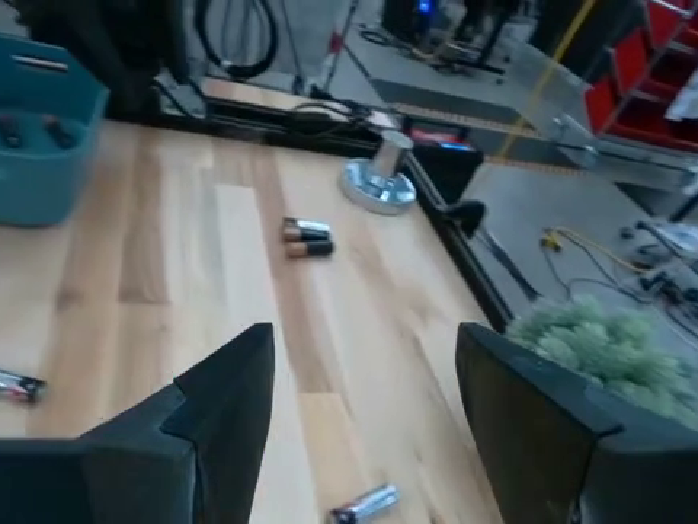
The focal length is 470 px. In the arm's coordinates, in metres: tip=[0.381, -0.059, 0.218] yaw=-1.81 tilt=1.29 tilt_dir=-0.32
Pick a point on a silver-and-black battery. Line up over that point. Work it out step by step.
Silver-and-black battery: pixel (3, 383)
Spot straight below the gripper: below the picture
Error right in the picture ~ -0.154 m
Error up in the picture ~ 0.105 m
Picture right, in the arm's axes = (cos(yaw), sin(yaw)) = (cos(-1.81), sin(-1.81)) = (-0.237, -0.972)
Picture up, in the arm's axes = (-sin(yaw), cos(yaw)) = (0.972, -0.237)
Move = error right * picture right + error up * picture up = -0.154 * (-0.237, -0.972) + 0.105 * (0.972, -0.237) = (0.139, 0.125) m
Goal = tip + move = (0.381, -0.059) + (0.139, 0.125) = (0.520, 0.066) m
Length of the move = sqrt(0.139**2 + 0.125**2) = 0.187 m
Lined up before moving (within 0.02 m)? 0.187 >= 0.02, so no
